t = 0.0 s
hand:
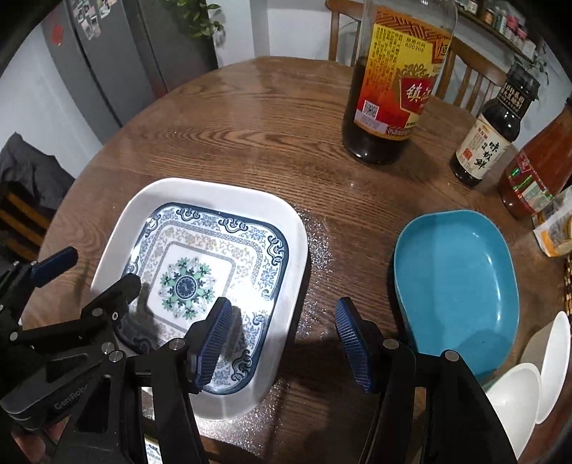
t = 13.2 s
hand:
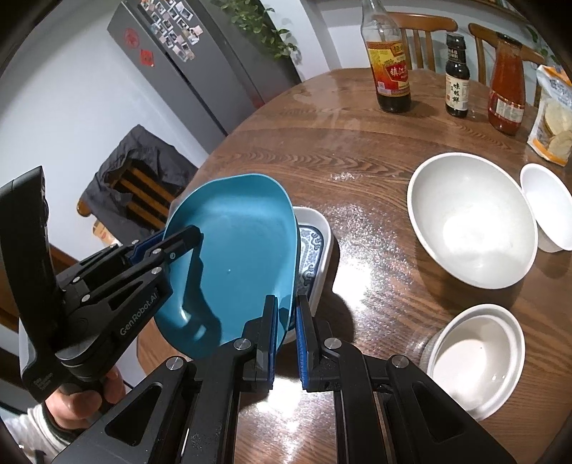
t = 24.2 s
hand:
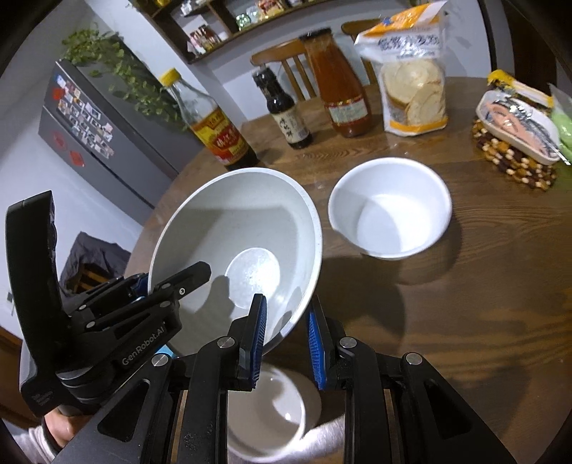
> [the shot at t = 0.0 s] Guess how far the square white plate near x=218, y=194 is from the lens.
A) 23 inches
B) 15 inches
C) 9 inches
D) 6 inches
D
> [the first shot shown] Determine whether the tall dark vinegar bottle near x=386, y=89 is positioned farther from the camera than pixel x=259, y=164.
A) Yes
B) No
B
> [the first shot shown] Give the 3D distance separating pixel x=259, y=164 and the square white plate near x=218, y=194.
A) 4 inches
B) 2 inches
B
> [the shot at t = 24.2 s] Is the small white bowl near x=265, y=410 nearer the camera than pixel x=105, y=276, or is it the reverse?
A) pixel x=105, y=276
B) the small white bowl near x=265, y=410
B
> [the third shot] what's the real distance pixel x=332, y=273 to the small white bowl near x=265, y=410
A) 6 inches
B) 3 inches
A
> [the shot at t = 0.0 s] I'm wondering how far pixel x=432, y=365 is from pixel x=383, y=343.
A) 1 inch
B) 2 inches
A
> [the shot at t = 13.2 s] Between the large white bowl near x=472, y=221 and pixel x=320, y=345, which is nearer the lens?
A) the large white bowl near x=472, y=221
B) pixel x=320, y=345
B
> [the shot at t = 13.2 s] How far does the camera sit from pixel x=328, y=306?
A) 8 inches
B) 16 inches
A
